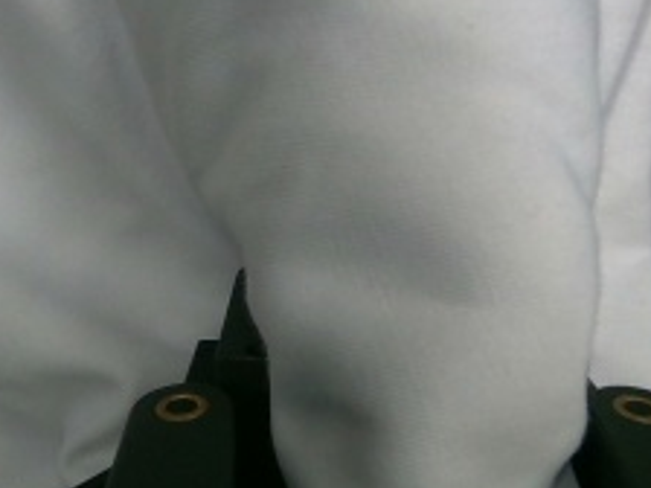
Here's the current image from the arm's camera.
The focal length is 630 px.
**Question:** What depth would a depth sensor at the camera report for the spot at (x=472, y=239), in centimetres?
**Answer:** 6.1 cm.

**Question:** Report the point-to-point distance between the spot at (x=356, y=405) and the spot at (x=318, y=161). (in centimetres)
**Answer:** 2.6 cm.

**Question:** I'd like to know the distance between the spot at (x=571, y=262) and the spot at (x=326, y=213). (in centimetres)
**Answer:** 2.5 cm.

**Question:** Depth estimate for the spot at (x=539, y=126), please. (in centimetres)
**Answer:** 6.3 cm.

